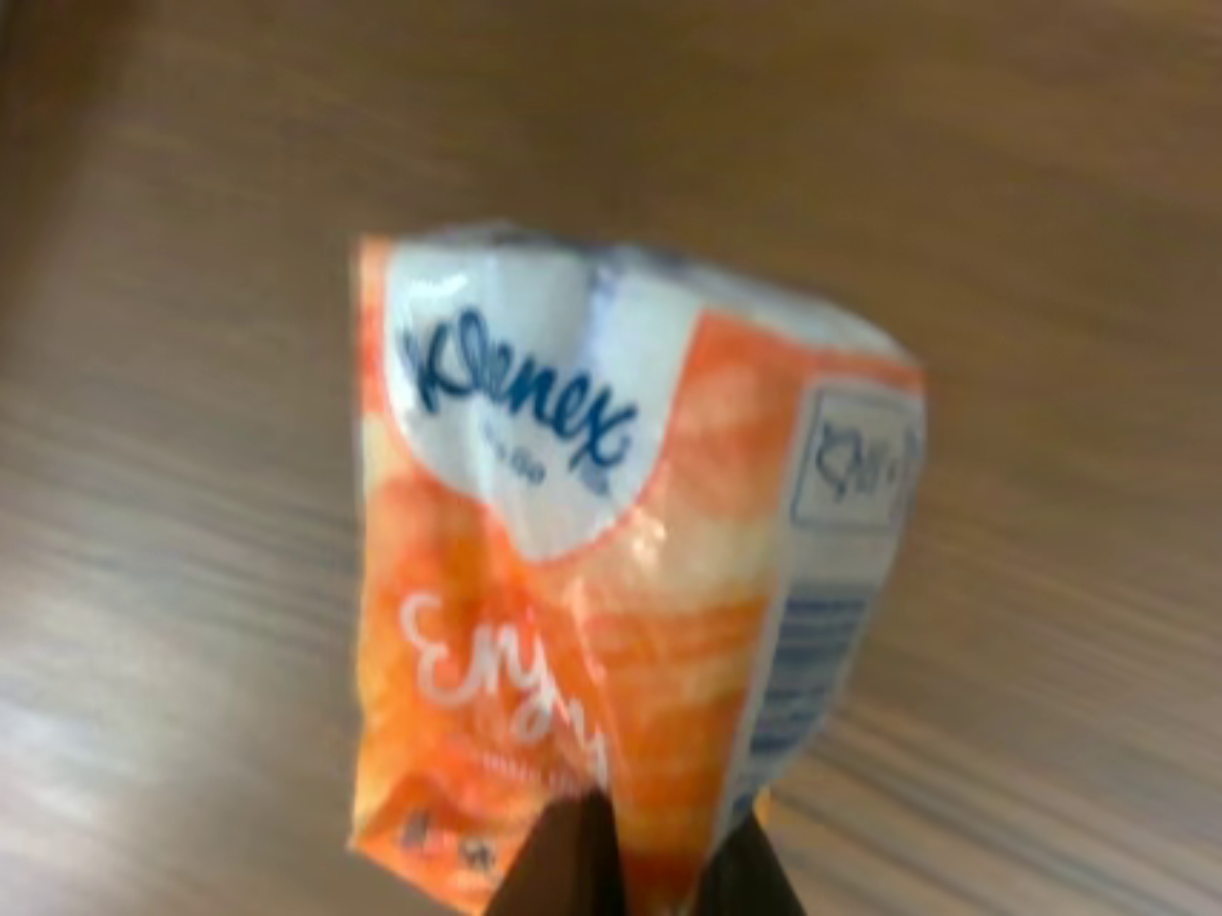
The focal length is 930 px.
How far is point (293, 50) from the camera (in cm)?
18.6
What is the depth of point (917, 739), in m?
0.167
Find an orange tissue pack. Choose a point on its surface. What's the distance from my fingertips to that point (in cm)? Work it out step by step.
Where the fingertips would meet: pixel (630, 854), depth ≈ 9.5 cm
Orange tissue pack: pixel (645, 425), depth ≈ 7.1 cm
Forward = object depth − fingertip depth = 7.1 − 9.5 = -2.4 cm
Right of the fingertips ≈ 0.1 cm
Down from the fingertips ≈ -4.2 cm
Distance = √(forward² + right² + down²) = √((-2.4)² + 0.1² + (-4.2)²) = 4.8 cm
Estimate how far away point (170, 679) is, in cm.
21.0
